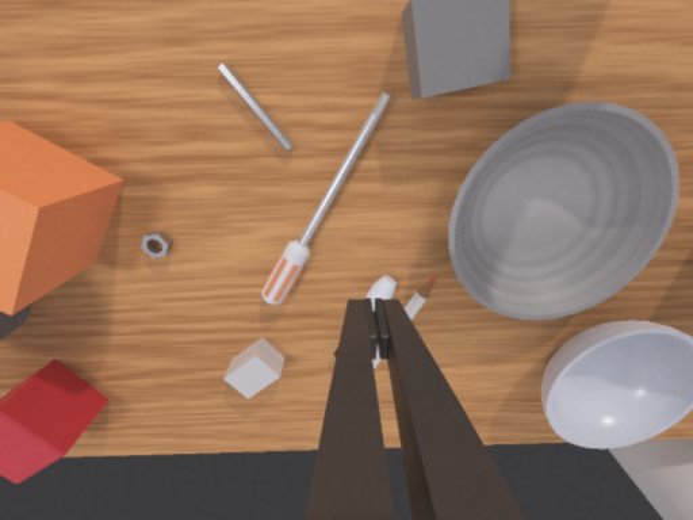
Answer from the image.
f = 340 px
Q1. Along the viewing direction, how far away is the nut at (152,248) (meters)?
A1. Estimated at 0.190 meters.

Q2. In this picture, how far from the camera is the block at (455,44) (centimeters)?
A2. Estimated at 13.7 centimeters.

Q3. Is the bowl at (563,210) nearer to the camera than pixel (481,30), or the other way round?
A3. Closer: pixel (481,30)

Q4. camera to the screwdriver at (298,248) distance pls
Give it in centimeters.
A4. 18.3 centimeters.

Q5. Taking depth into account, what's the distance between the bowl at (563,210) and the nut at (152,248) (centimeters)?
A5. Approximately 22.5 centimeters.

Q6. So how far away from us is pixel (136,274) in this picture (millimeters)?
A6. Close to 200 millimeters.

